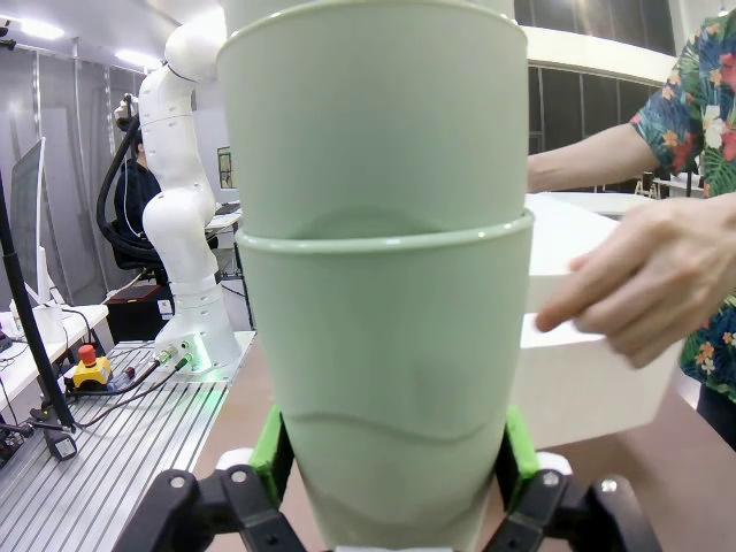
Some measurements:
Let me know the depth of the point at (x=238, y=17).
5.9 cm
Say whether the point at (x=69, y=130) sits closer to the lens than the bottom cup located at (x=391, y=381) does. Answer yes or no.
no
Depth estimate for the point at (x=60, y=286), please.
288.2 cm
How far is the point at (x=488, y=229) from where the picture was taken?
6.9 cm
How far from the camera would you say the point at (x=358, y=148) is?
6.1 cm
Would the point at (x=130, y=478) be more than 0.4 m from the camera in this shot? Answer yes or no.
yes
